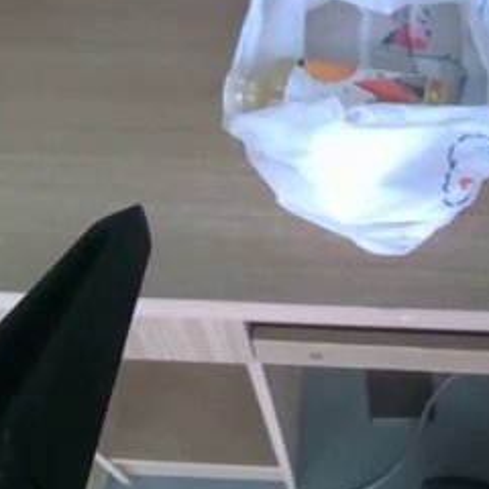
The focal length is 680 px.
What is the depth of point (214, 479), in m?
1.110
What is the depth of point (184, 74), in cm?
62.2
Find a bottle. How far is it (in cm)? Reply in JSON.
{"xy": [296, 80], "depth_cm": 53.0}
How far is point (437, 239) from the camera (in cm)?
52.1
